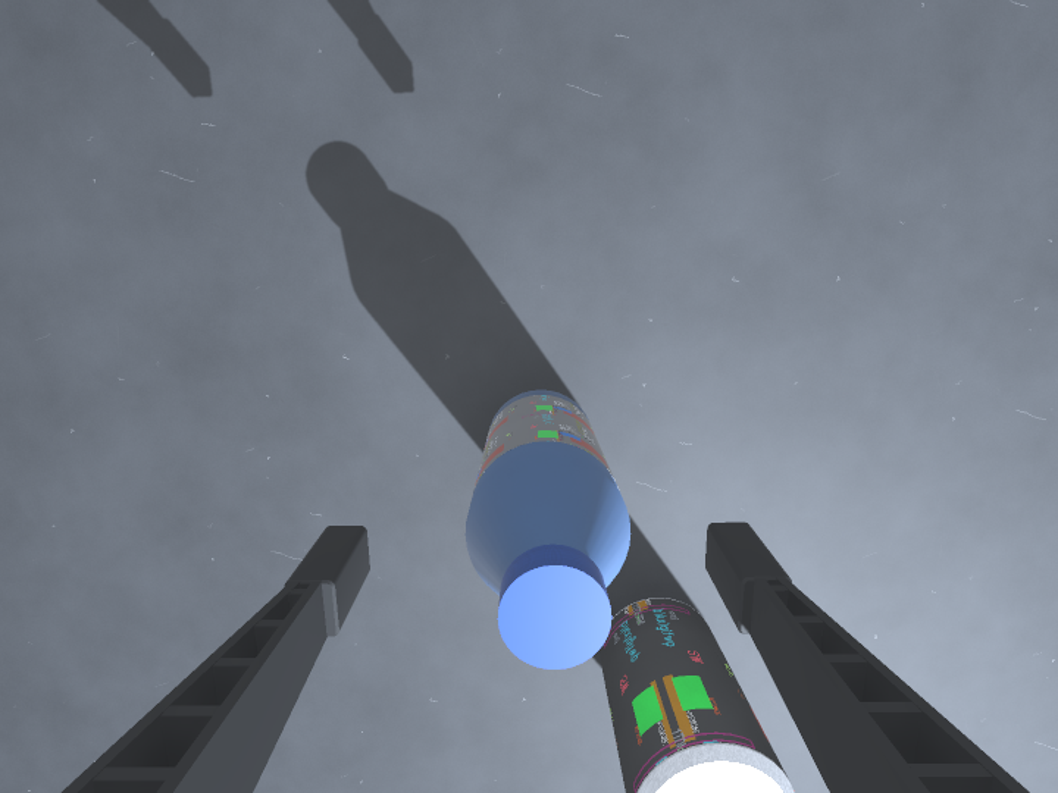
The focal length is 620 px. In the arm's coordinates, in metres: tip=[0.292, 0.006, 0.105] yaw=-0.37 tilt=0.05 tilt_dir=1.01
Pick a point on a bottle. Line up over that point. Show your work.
Bottle: pixel (545, 522)
Going straight down, the gripper lands at: (533, 462)
Error right in the picture ≈ 0.003 m
Error up in the picture ≈ -0.011 m
Picture right, in the arm's axes = (cos(yaw), sin(yaw)) = (cos(-0.37), sin(-0.37)) = (0.932, -0.362)
Picture up, in the arm's axes = (-sin(yaw), cos(yaw)) = (0.362, 0.932)
Move = error right × picture right + error up × picture up = 0.003 × (0.932, -0.362) + (-0.011) × (0.362, 0.932) = (-0.001, -0.011) m
Goal = tip + move = (0.292, 0.006) + (-0.001, -0.011) = (0.291, -0.005) m
Length of the move = √((-0.001)² + (-0.011)²) = 0.011 m
Lined up before the move (within 0.02 m)? 0.011 < 0.02, so yes
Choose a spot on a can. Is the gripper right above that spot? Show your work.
Can: pixel (682, 707)
Going straight down, the gripper lands at: (533, 462)
Error right in the picture ≈ 0.062 m
Error up in the picture ≈ -0.120 m
Picture right, in the arm's axes = (cos(yaw), sin(yaw)) = (cos(-0.37), sin(-0.37)) = (0.932, -0.362)
Picture up, in the arm's axes = (-sin(yaw), cos(yaw)) = (0.362, 0.932)
Move = error right × picture right + error up × picture up = 0.062 × (0.932, -0.362) + (-0.120) × (0.362, 0.932) = (0.014, -0.134) m
Goal = tip + move = (0.292, 0.006) + (0.014, -0.134) = (0.306, -0.128) m
Length of the move = √(0.014² + (-0.134)²) = 0.135 m
Lined up (within 0.02 m)? 0.135 ≥ 0.02, so no
